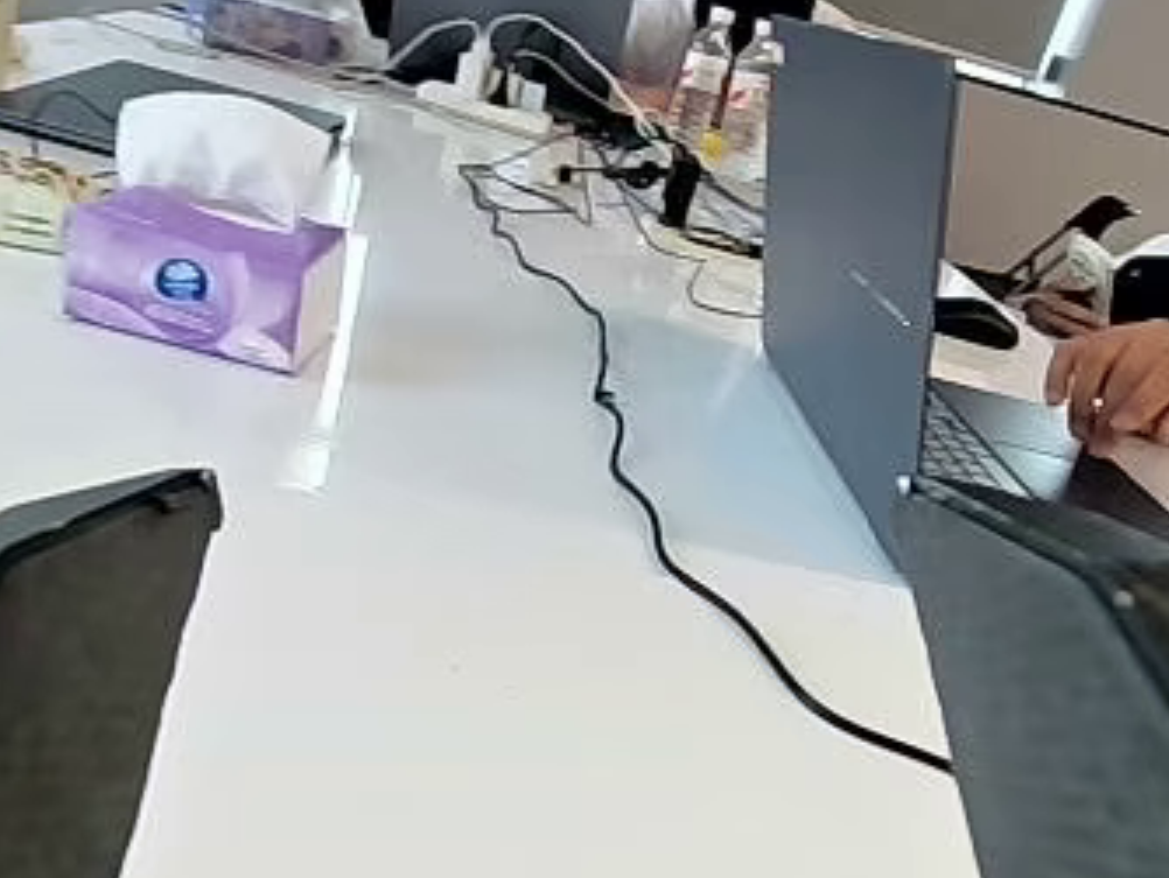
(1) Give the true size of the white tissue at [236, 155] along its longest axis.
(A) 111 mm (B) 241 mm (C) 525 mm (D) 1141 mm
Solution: A
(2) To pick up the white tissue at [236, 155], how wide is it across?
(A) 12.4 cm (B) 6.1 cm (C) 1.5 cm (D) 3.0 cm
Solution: B
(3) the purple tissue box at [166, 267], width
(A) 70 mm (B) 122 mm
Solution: A
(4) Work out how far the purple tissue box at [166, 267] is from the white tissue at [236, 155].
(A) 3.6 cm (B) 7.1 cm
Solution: B
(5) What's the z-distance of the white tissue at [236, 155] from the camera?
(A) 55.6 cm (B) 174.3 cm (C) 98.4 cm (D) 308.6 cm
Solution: A
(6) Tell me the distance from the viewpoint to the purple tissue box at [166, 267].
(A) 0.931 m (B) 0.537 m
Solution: B
